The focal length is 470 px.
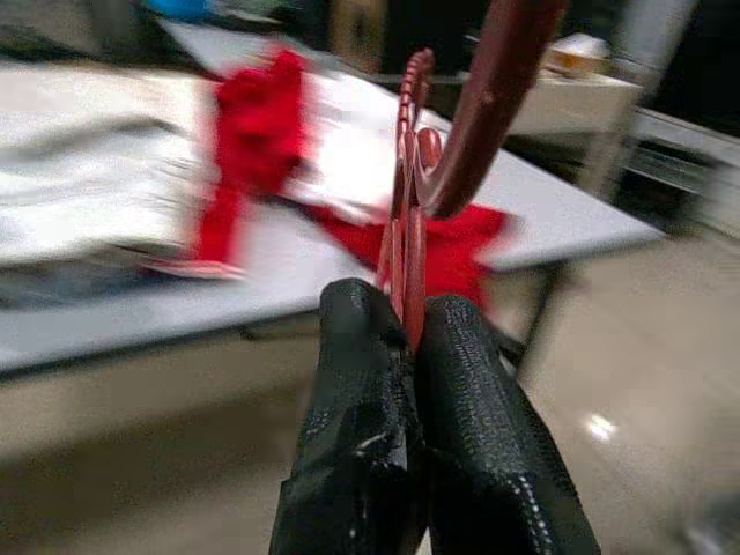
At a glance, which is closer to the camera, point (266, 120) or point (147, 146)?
point (147, 146)

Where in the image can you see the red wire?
[405, 232]

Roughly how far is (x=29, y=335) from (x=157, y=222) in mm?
95

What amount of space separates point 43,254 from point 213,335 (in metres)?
0.101

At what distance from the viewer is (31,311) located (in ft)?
0.927

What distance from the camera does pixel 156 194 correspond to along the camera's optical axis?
29.3cm

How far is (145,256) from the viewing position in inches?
11.18

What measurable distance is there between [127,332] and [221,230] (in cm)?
10.4

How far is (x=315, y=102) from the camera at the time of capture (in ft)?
1.665

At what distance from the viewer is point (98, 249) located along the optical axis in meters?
0.262

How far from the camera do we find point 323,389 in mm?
66

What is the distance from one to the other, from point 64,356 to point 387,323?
0.822 ft

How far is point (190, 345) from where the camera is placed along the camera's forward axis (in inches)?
11.24

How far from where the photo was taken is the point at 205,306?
30.7 centimetres

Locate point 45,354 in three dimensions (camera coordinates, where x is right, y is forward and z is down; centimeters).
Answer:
(-17.6, 25.5, 4.2)

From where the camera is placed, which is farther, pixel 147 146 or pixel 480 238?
pixel 480 238

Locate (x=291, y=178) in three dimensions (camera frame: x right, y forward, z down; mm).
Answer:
(-69, 427, -90)

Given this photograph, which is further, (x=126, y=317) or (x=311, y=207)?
(x=311, y=207)
